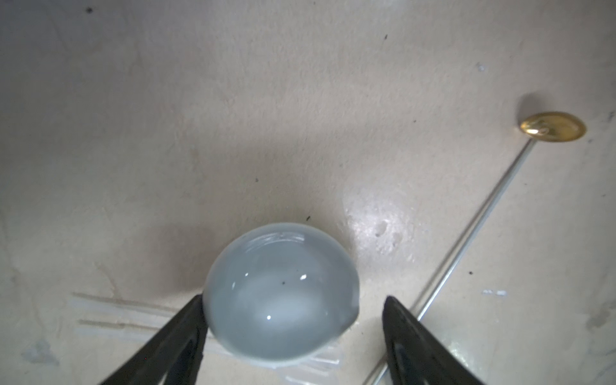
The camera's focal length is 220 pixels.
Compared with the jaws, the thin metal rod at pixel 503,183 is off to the right.
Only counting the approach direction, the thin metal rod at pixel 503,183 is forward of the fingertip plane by 3.7 cm.
